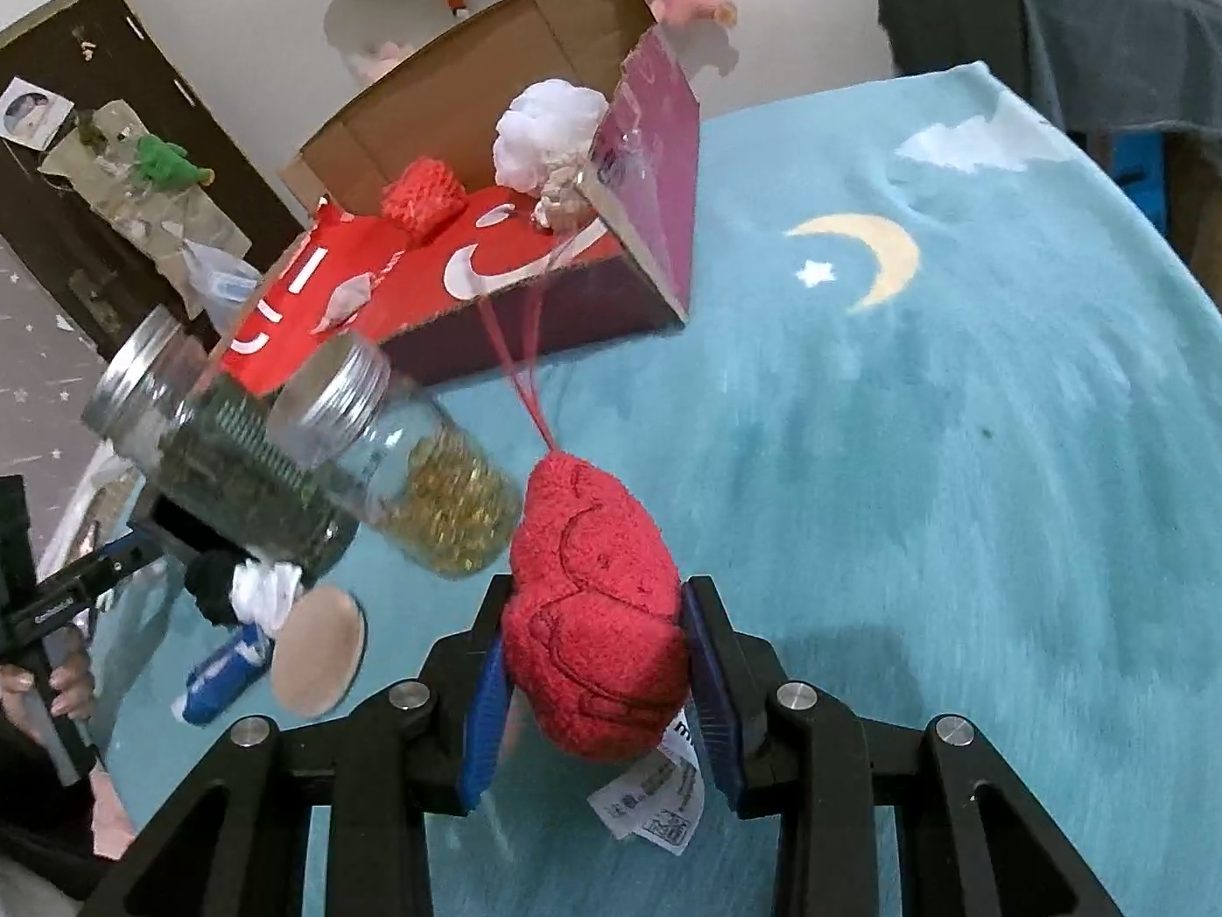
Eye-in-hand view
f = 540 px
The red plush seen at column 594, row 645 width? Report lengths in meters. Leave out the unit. 0.036
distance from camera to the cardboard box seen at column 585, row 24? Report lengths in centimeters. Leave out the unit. 29.1
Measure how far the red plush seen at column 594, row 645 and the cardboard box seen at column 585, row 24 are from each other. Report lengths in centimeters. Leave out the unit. 39.0
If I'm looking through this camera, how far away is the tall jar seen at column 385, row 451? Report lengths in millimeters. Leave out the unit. 138
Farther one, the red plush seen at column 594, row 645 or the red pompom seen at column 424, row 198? red pompom
